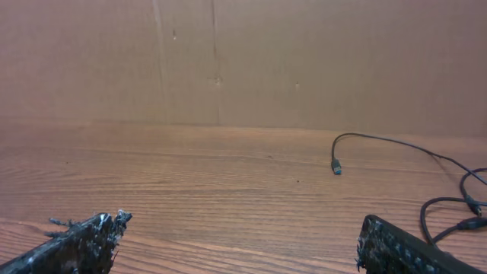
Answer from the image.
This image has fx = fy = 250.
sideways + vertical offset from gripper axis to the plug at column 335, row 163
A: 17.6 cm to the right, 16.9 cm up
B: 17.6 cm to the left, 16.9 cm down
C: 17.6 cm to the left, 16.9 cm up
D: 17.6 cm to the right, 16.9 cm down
D
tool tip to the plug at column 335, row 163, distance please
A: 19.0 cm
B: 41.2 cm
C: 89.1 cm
B
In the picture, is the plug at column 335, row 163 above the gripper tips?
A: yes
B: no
A
